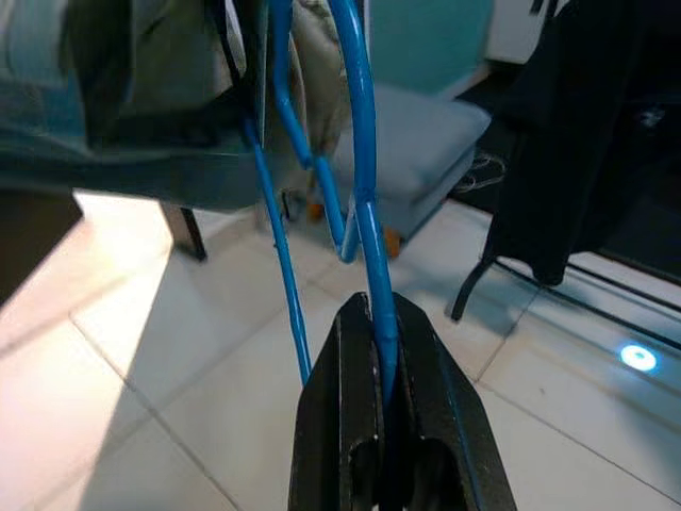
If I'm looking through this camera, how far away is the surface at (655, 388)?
Roughly 0.963 m.
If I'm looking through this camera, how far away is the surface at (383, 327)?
Roughly 0.078 m.
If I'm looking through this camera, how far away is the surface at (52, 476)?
Roughly 0.868 m.
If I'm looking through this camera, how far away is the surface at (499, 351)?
Roughly 1.029 m.
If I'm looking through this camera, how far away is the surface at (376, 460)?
Roughly 0.064 m.
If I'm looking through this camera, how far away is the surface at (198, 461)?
Roughly 0.876 m.
